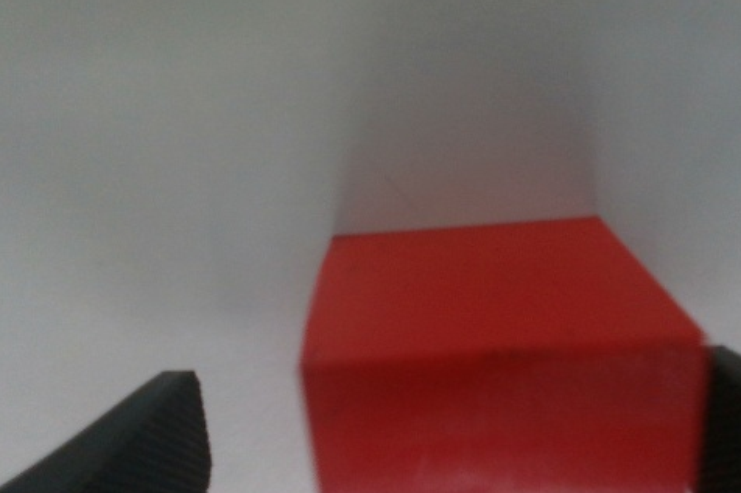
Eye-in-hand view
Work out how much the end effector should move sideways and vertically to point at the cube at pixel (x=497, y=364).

0.2 in to the right and 0.9 in up

